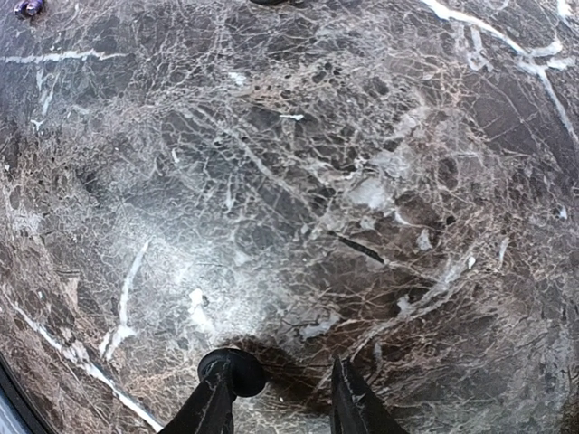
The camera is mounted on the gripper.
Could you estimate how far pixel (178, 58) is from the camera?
About 12.2cm.
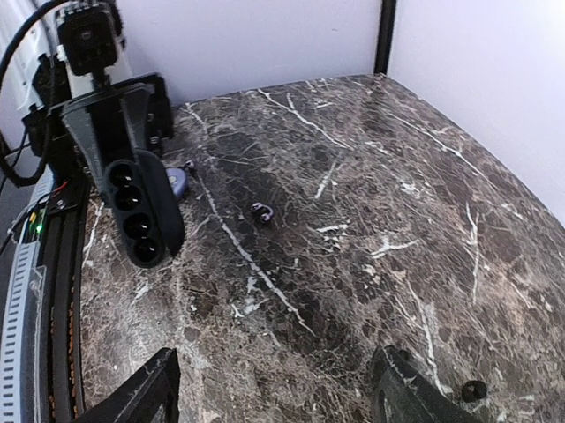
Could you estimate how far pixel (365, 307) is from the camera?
About 29.0cm.
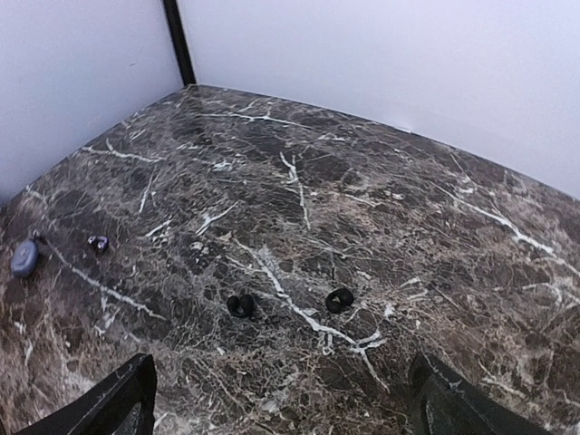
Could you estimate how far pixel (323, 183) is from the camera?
About 41.1cm.
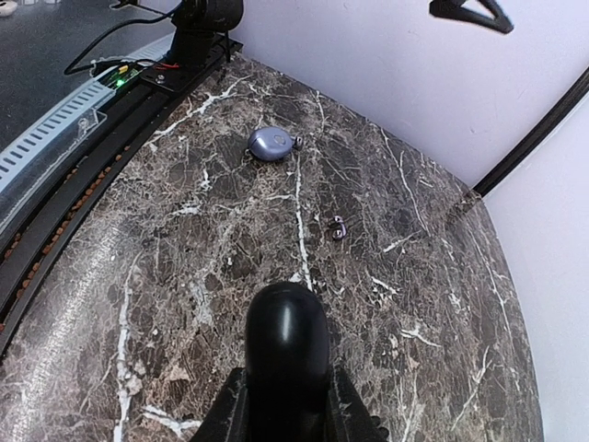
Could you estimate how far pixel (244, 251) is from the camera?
About 29.9cm.
